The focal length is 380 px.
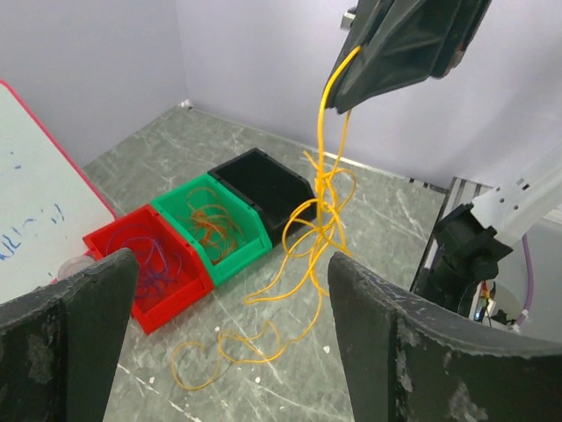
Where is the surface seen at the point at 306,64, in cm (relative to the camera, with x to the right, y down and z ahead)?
(5.2, -31.6, 82.9)

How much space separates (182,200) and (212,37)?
459 mm

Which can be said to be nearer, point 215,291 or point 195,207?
point 215,291

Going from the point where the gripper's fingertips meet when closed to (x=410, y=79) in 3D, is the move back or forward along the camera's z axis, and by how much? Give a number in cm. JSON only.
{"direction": "forward", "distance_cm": 8.1}

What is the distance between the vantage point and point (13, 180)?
20.90 inches

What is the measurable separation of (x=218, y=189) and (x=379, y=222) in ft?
1.006

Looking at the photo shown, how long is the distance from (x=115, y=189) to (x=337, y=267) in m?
0.723

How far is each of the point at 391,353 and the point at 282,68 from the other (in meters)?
0.851

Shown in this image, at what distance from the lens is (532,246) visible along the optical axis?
70.1cm

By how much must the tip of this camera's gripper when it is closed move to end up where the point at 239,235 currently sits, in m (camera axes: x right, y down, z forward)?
(-0.056, 0.025, 0.528)

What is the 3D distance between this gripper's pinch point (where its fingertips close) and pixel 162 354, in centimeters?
43.8

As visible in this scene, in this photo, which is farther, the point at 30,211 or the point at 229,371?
the point at 30,211

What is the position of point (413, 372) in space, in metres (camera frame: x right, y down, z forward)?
(0.026, 0.032, 0.077)

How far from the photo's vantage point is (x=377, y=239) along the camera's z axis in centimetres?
69.7

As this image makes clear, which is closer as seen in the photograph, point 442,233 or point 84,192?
point 442,233

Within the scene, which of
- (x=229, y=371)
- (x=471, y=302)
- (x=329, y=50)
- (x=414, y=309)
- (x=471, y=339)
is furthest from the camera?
(x=329, y=50)

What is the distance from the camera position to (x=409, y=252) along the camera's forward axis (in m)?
0.678

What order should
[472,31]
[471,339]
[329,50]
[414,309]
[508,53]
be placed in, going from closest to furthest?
[471,339], [414,309], [472,31], [508,53], [329,50]

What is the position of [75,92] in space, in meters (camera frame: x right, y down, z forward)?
(-0.418, -0.241, 0.736)

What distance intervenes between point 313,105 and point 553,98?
1.436 feet

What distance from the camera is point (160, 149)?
865 mm

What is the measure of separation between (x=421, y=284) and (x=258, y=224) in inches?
10.86

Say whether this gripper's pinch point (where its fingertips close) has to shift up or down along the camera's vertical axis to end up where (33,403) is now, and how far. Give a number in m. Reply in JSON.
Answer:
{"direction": "down", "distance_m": 0.021}

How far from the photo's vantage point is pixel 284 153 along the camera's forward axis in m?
0.873

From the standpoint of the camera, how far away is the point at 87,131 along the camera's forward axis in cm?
79.2

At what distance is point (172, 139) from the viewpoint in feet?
2.934

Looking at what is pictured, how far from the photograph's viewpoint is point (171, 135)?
2.974 feet
